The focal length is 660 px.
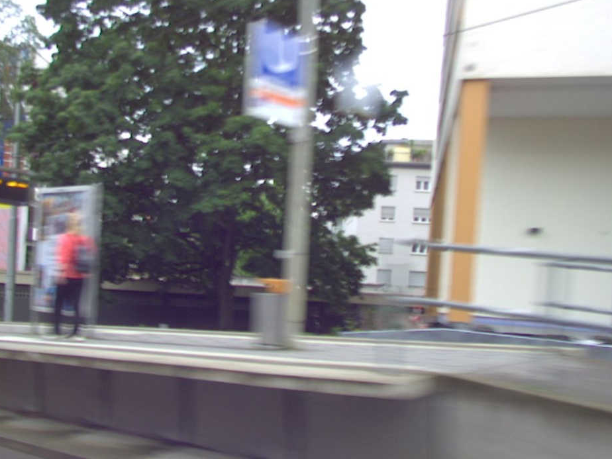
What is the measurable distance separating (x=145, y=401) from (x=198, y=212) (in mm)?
15512

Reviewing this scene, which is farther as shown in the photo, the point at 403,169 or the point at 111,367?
the point at 403,169

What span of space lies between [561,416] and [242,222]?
15.1 metres

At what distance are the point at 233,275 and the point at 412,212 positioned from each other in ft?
109

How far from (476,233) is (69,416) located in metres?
10.4

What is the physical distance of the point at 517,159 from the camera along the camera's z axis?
59.0 feet

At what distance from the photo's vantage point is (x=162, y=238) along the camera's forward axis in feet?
74.2

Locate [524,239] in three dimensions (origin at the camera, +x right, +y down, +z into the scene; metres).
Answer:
(5.42, 0.29, 17.77)

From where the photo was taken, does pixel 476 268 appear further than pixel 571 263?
No

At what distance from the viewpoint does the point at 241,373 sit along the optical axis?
8.71m

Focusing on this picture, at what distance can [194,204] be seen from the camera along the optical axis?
20695 mm

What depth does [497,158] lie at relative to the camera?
59.1ft

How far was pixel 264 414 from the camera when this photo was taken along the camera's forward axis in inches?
193

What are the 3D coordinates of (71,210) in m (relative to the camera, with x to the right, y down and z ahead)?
(-7.95, -0.64, 21.66)

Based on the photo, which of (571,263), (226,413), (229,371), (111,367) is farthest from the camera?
(571,263)

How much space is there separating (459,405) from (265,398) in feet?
5.69

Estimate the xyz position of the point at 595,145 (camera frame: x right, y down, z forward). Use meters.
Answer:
(7.01, -1.95, 17.74)

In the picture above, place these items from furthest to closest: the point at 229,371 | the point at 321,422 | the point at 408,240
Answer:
1. the point at 408,240
2. the point at 229,371
3. the point at 321,422

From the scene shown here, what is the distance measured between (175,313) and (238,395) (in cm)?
2769

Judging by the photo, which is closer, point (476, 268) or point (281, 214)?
point (476, 268)

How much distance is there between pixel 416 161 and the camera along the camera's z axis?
61.7 metres

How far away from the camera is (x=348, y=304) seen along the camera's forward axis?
2865 centimetres

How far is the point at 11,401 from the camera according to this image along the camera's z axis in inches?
249
